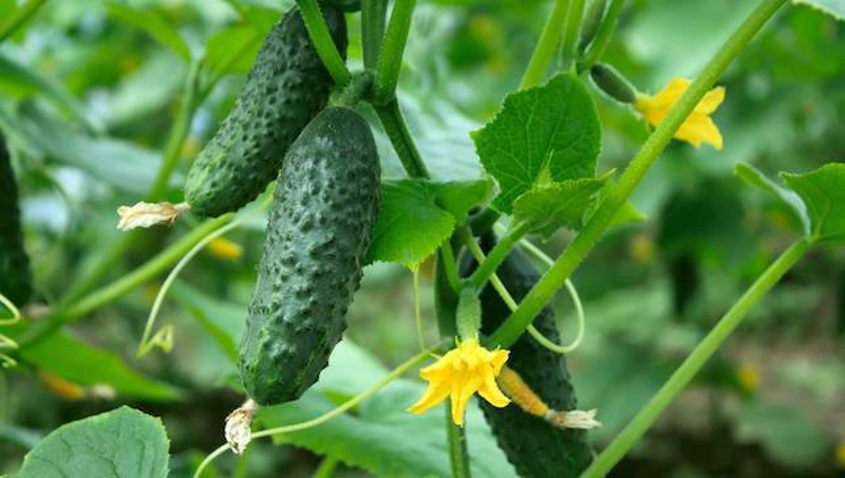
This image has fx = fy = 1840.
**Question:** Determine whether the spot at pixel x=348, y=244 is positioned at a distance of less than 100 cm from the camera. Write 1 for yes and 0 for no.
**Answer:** 1

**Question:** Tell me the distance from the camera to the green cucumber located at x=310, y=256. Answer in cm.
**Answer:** 64.4

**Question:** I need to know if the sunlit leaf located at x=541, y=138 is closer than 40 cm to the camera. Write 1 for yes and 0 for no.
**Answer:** 0

